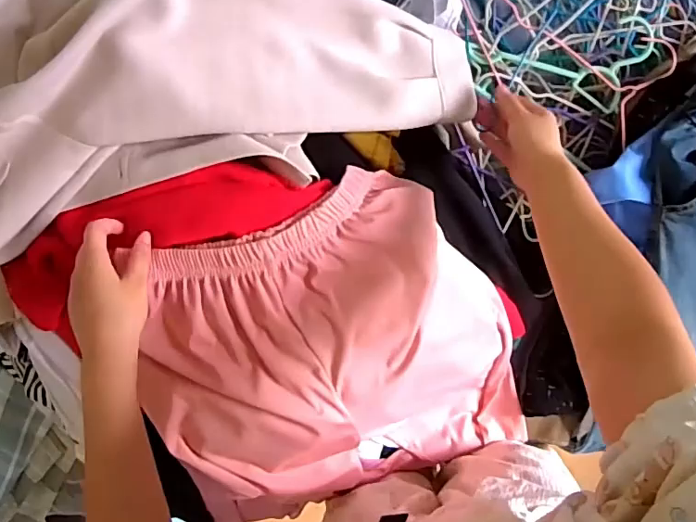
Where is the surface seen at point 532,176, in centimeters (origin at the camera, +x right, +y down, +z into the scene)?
(17.3, -7.8, 51.3)

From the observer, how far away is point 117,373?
438 mm

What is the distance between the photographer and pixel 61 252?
0.541 meters

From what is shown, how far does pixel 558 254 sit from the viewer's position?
0.454 meters

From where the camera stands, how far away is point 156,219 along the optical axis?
1.691 ft

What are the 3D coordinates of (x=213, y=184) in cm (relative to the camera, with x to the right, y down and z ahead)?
(-12.5, -7.0, 51.7)

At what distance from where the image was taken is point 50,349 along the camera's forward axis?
2.000 feet

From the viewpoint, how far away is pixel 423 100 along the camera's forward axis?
583 millimetres

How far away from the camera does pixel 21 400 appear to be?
84.5 centimetres

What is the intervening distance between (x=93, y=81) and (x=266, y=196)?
0.686 feet

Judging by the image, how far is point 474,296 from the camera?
0.642 meters

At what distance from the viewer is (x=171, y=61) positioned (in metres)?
0.497

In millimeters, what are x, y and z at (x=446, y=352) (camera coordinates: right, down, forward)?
(112, 106, 644)
